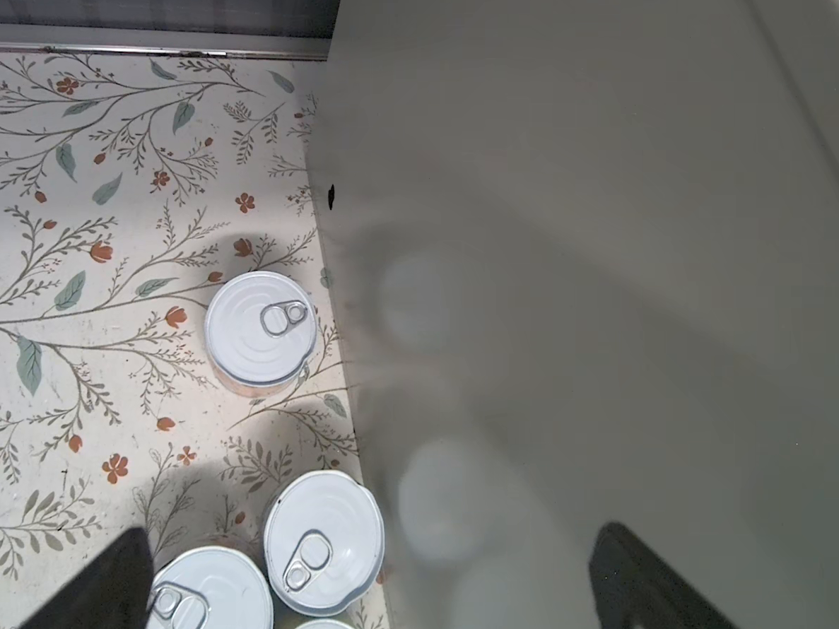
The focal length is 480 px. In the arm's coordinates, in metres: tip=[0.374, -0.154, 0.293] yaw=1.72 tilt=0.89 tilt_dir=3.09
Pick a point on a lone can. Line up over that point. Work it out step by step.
Lone can: pixel (261, 326)
Spot straight below the gripper: (280, 514)
Error right in the picture ≈ -0.021 m
Error up in the picture ≈ 0.108 m
Picture right, in the arm's axes = (cos(yaw), sin(yaw)) = (cos(1.72), sin(1.72)) = (-0.149, 0.989)
Picture up, in the arm's axes = (-sin(yaw), cos(yaw)) = (-0.989, -0.149)
Move = error right × picture right + error up × picture up = -0.021 × (-0.149, 0.989) + 0.108 × (-0.989, -0.149) = (-0.104, -0.037) m
New position = tip + move = (0.374, -0.154) + (-0.104, -0.037) = (0.270, -0.191) m
Length of the move = √((-0.104)² + (-0.037)²) = 0.110 m
Lined up before the move (within 0.02 m)? 0.110 ≥ 0.02, so no
